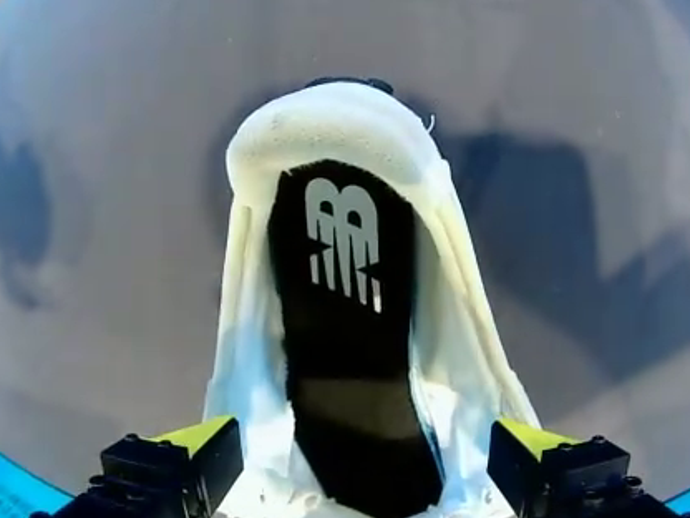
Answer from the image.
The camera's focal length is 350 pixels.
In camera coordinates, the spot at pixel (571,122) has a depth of 6.4 inches.
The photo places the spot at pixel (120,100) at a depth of 7.2 inches.
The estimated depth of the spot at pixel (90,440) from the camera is 8.9 inches.
